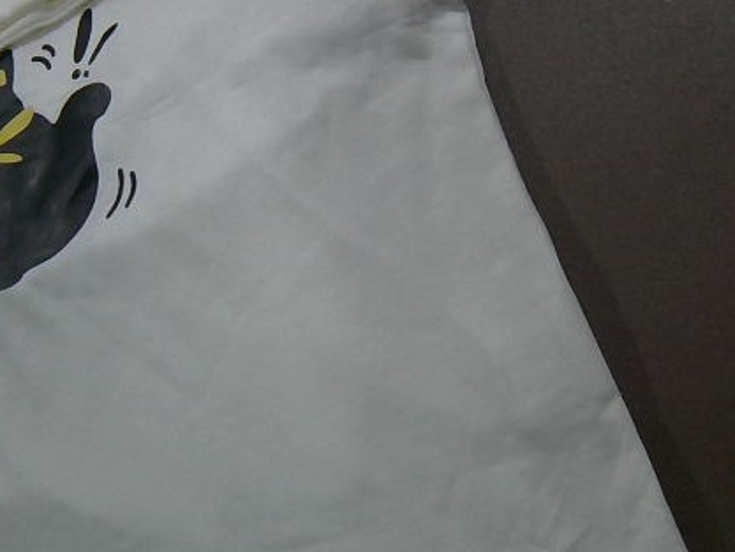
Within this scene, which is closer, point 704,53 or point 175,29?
point 704,53

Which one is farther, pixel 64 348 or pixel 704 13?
pixel 64 348

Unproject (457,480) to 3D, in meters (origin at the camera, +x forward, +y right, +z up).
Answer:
(0.260, 0.029, -0.065)

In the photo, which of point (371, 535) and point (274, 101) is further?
point (274, 101)

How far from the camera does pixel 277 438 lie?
0.289 m

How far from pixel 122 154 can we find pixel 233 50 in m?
0.065

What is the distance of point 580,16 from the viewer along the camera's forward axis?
0.273 meters

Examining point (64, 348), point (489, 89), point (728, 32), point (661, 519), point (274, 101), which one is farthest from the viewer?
point (64, 348)

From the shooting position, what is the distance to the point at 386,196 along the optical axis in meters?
0.289

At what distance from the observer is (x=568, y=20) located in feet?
0.901

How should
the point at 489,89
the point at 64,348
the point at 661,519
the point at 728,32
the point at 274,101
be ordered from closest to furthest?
the point at 661,519 < the point at 728,32 < the point at 489,89 < the point at 274,101 < the point at 64,348

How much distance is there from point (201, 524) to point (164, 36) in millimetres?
199

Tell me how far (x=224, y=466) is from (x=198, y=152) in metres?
0.123

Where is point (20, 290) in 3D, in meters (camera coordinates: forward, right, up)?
(0.351, -0.148, -0.006)

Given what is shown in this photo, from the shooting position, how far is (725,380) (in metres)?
0.234

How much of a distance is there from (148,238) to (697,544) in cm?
22.4

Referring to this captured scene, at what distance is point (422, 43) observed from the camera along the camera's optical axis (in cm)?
29.4

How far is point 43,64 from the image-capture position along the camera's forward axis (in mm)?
374

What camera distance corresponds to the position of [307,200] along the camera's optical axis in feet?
0.988

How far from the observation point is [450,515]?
0.259m

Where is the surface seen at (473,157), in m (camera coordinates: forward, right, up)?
(0.277, 0.036, 0.040)

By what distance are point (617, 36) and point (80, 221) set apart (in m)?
0.225

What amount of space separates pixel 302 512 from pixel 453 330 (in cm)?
8.1
